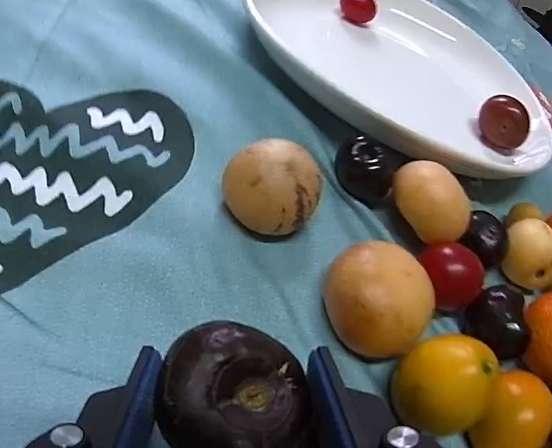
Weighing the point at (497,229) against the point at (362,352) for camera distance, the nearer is the point at (362,352).
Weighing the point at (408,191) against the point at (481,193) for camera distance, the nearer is the point at (408,191).
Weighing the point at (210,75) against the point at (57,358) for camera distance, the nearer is the point at (57,358).
